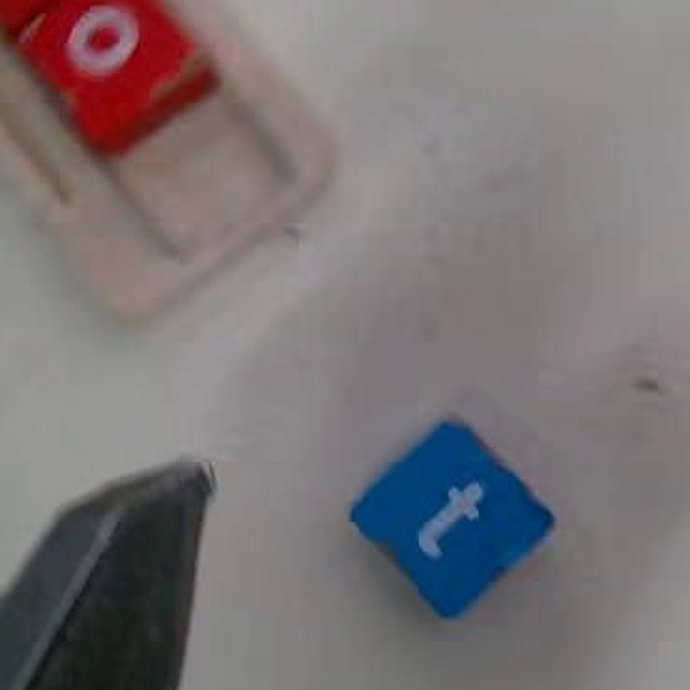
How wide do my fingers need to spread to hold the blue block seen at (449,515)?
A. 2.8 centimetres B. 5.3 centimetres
A
